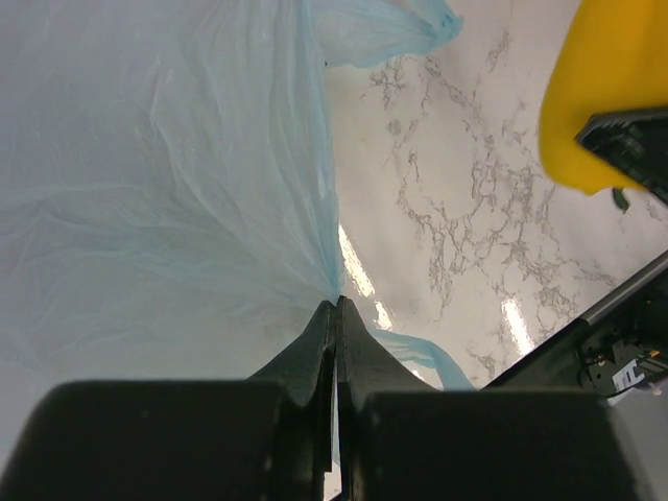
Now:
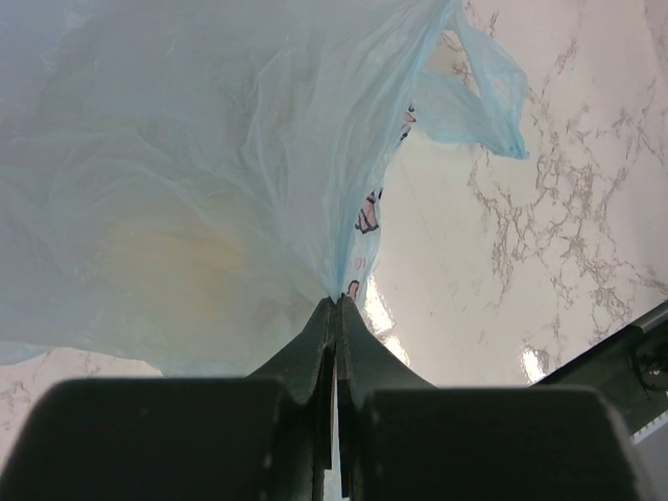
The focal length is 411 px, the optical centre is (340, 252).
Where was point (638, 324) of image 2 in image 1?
[584, 317]
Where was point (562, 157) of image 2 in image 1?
[498, 161]
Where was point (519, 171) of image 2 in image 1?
[452, 182]
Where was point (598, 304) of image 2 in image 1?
[543, 304]
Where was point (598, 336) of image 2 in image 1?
[544, 335]
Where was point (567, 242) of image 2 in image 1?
[508, 248]
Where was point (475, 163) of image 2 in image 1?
[403, 180]
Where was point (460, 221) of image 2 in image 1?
[392, 243]
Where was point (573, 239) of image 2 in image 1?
[514, 244]
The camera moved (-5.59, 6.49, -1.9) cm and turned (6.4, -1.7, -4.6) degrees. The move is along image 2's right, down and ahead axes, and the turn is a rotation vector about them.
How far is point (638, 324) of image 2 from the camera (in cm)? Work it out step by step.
In image 1: (584, 317)
Lens distortion: small
Without the rotation = (584, 317) rotated by (-6.4, 1.7, 4.6) degrees = (600, 388)
Shift in y = 388 - 324 = 64 px
Pixels from centre = 388 - 252 = 136 px
Depth = (focal length * move down - pixels from centre * move ahead) / shift = (411 * 6.49 - 136 * (-1.9)) / 64 = (2667.39 - (-258.4)) / 64 = 2925.79 / 64 = 45.7 cm
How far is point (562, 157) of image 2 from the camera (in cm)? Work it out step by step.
In image 1: (498, 161)
Lens distortion: small
Without the rotation = (498, 161) rotated by (-6.4, 1.7, 4.6) degrees = (514, 221)
Shift in y = 221 - 157 = 64 px
Pixels from centre = 221 - 252 = -31 px
Depth = (focal length * move down - pixels from centre * move ahead) / shift = (411 * 6.49 - (-31) * (-1.9)) / 64 = (2667.39 - 58.9) / 64 = 2608.49 / 64 = 40.8 cm
